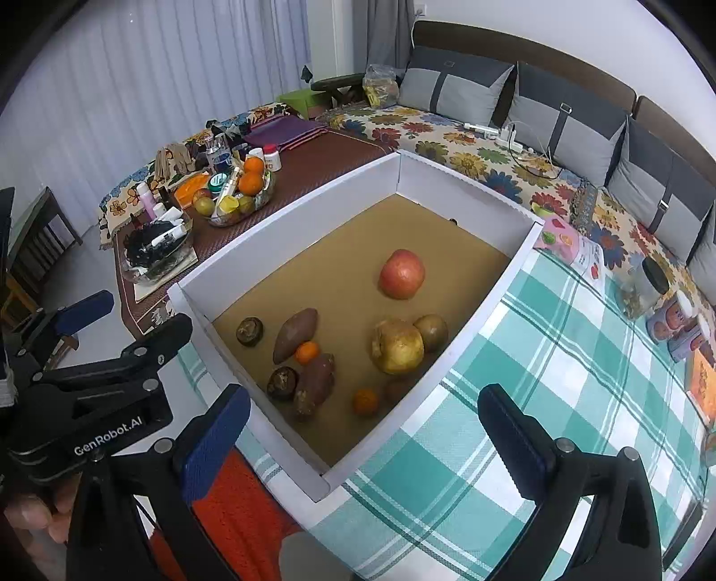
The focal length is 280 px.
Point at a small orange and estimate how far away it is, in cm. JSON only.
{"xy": [308, 352], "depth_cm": 33.5}
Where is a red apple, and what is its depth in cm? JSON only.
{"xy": [402, 274], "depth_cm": 36.6}
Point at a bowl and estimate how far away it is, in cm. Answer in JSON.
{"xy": [264, 199], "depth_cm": 66.1}
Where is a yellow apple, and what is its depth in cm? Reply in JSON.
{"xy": [397, 347], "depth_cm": 30.3}
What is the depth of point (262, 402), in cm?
27.7
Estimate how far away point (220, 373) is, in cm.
24.4
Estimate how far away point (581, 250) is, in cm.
41.8
